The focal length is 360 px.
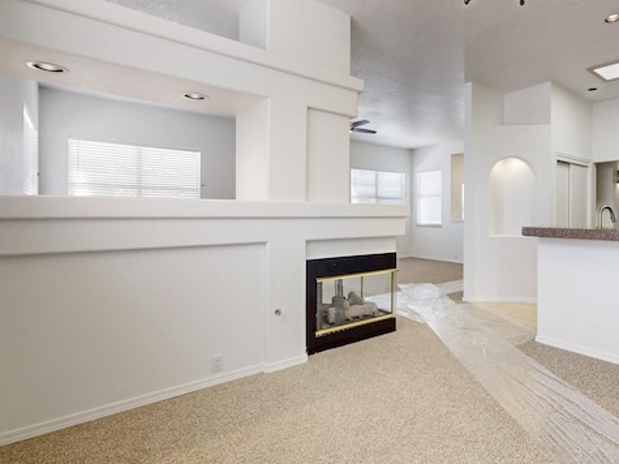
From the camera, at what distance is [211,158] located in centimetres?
679

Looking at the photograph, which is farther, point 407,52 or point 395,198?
point 395,198

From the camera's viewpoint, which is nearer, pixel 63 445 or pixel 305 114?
pixel 63 445

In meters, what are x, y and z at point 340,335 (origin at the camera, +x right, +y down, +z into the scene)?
(0.31, 0.96, 3.42)

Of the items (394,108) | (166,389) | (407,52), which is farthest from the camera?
(394,108)

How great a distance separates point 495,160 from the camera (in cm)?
490

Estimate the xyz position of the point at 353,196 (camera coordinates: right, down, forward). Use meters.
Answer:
(1.16, -0.93, 9.09)

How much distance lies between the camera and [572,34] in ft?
11.3

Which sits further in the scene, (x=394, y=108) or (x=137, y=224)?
(x=394, y=108)

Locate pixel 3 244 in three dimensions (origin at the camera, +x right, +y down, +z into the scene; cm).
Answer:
(-160, 6, 212)

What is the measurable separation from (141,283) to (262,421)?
1.16 meters

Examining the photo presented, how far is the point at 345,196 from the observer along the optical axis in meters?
3.43

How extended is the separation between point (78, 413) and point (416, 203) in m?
8.89

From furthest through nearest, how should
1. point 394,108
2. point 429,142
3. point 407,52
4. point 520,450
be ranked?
point 429,142 > point 394,108 > point 407,52 > point 520,450

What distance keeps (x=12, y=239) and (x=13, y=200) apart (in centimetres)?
21

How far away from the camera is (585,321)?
301cm

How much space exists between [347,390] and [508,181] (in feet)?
13.8

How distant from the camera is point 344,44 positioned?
131 inches

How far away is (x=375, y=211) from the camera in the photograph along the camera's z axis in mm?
3471

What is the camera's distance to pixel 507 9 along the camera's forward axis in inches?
122

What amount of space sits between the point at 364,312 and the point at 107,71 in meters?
2.86

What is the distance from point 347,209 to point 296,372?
55.7 inches

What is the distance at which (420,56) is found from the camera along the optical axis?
4117mm
